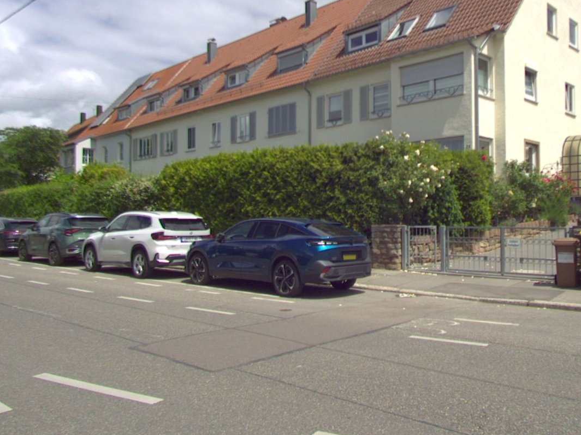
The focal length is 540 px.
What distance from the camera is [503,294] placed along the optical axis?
969cm

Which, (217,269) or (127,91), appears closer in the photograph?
(217,269)

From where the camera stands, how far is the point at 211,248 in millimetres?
12024

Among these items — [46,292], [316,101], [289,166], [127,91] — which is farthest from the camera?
[127,91]

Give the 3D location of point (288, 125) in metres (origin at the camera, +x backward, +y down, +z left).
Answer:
(-27.85, -4.60, 0.08)

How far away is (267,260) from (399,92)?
1221 cm

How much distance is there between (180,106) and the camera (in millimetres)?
37190

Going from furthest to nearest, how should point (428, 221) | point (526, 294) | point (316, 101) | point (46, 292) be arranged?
point (316, 101) → point (428, 221) → point (46, 292) → point (526, 294)

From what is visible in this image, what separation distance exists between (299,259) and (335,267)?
0.68m

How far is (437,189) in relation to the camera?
1368 cm

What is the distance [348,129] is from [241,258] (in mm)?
14706

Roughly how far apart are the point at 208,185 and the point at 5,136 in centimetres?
3087

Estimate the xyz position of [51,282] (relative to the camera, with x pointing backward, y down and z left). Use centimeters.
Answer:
(-1332, 145, 547)

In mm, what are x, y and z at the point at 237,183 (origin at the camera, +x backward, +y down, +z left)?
(-17174, -1031, 1616)

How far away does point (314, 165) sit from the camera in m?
14.9

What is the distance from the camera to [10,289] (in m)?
11.9

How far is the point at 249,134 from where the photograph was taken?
3031 centimetres

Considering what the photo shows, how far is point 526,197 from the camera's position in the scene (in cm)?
1830

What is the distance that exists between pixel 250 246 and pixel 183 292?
1668 mm

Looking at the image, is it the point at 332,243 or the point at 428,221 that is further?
the point at 428,221

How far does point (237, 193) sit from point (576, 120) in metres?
15.8

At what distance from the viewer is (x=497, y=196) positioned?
16575mm

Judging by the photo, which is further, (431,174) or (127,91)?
(127,91)
